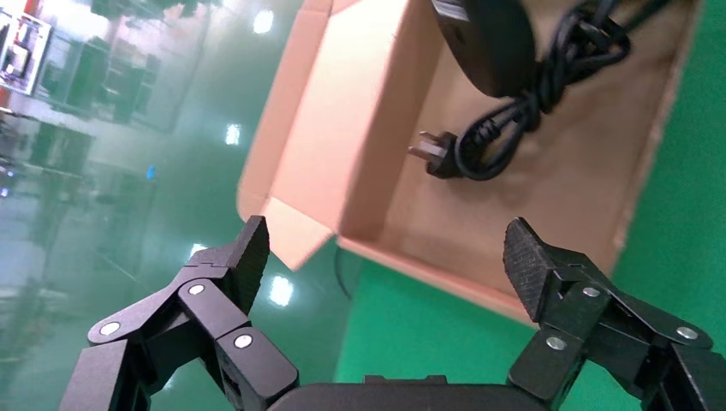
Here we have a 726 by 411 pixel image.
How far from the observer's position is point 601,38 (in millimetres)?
203

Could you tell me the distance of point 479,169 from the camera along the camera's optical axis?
0.25 m

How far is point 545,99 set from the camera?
8.89 inches

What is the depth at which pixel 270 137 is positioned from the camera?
1.438 ft

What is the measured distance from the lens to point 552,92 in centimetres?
22.3

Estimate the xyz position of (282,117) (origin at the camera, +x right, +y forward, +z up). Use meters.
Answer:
(-0.095, 0.435, 0.108)

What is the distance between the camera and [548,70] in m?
0.22

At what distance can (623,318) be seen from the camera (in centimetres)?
10.3

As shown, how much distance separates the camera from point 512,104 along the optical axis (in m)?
0.24

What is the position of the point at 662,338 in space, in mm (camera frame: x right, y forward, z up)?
(74, 92, -32)

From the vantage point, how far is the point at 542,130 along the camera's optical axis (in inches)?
10.04

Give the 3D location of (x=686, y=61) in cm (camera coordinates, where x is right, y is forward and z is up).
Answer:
(19.1, 21.9, 8.8)
